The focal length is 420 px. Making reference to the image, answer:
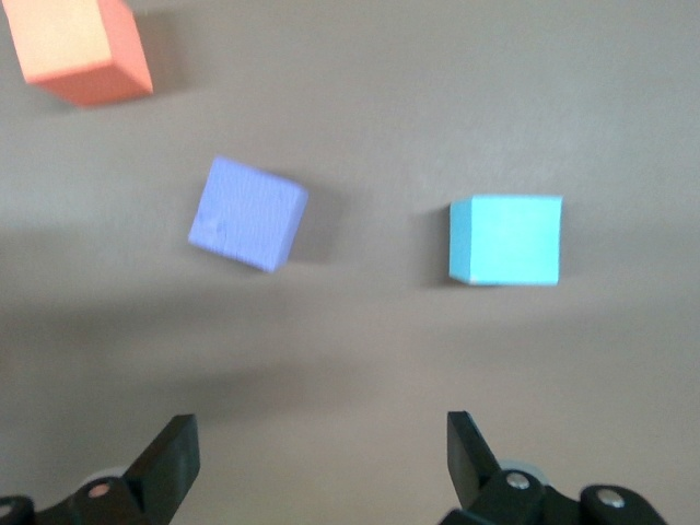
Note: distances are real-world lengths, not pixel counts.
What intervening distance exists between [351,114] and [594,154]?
19.9 cm

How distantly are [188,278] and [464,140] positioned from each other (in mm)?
250

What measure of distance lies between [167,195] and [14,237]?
0.434 feet

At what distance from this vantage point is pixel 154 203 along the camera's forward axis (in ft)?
1.122

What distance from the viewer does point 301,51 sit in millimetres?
334

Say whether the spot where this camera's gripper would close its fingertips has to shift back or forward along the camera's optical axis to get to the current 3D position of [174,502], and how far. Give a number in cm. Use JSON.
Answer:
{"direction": "back", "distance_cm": 3.6}

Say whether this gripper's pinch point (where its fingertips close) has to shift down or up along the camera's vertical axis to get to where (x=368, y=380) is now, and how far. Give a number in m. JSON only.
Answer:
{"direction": "down", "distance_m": 0.037}

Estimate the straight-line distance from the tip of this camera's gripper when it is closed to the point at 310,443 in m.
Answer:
0.215

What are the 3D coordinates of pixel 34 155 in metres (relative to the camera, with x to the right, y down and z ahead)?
(-0.257, -0.088, 0.339)

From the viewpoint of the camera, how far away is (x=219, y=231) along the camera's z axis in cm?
28.1

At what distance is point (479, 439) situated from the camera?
0.128 m

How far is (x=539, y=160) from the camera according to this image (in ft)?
1.117

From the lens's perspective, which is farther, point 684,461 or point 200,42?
point 684,461

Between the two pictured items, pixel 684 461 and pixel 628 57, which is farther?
pixel 684 461

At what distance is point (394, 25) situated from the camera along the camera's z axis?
332mm

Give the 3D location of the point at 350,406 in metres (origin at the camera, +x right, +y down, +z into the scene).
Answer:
(-0.002, 0.119, 0.355)

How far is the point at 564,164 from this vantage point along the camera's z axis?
1.118 feet

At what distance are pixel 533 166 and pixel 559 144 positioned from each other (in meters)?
0.027

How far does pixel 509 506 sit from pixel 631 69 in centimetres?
37.0

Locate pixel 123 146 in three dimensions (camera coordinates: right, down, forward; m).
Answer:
(-0.185, -0.095, 0.339)

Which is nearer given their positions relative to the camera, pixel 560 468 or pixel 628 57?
pixel 628 57

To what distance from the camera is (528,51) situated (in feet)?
1.096

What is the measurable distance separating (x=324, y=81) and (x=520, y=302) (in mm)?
240

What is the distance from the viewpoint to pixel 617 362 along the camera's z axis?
353mm

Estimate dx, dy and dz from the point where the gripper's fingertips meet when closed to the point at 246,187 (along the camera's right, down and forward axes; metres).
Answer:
(-0.059, -0.110, 0.114)
